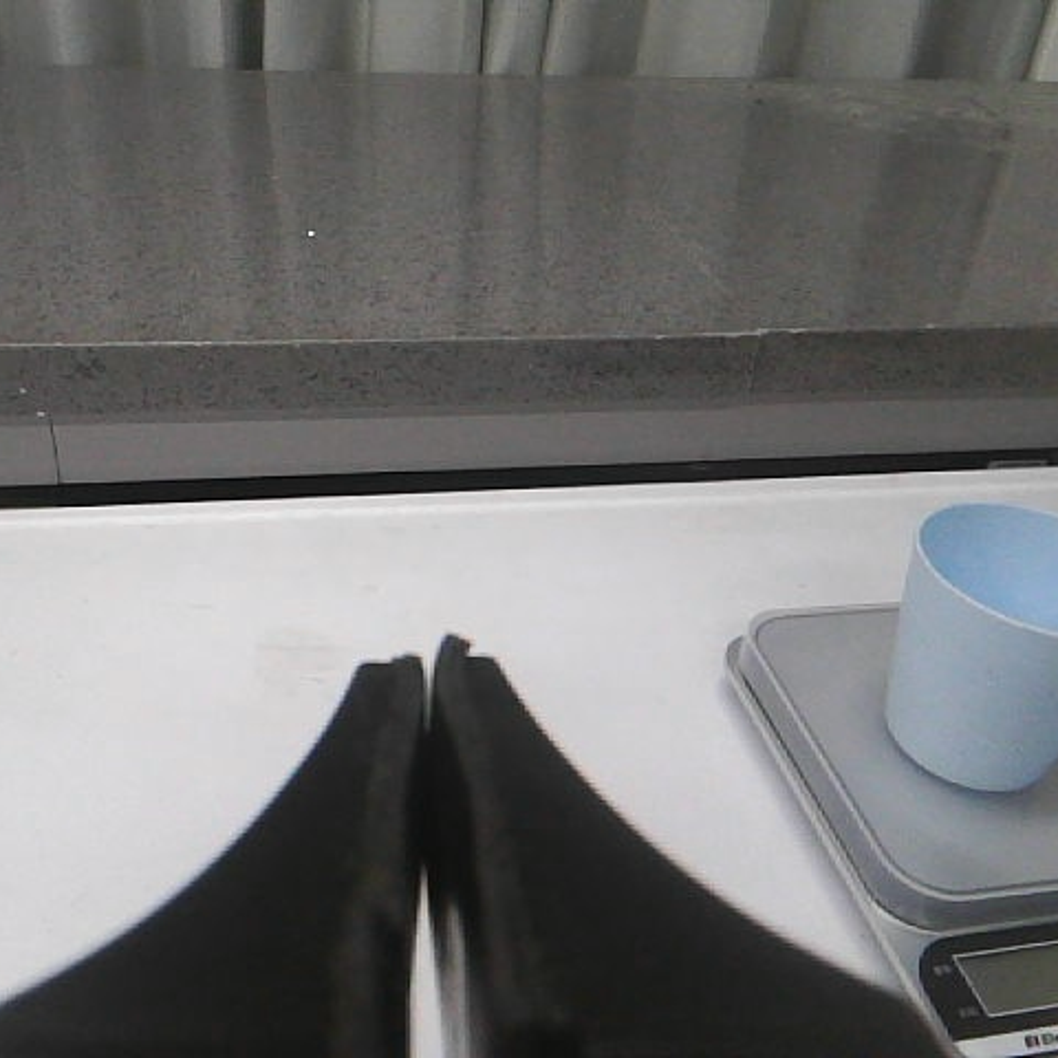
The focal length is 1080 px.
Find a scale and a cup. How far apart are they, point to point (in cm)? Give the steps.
Scale: pixel (992, 893), depth ≈ 35.5 cm
Cup: pixel (1043, 633), depth ≈ 33.6 cm
Difference across the image ≈ 8.8 cm
Depth difference = 35.5 - 33.6 = 1.9 cm
Total distance = sqrt(difference across the image^2 + depth difference^2) = sqrt(8.8^2 + 1.9^2) = 9.0 cm
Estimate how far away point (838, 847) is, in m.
0.386
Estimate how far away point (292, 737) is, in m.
0.446
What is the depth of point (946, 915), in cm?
35.7
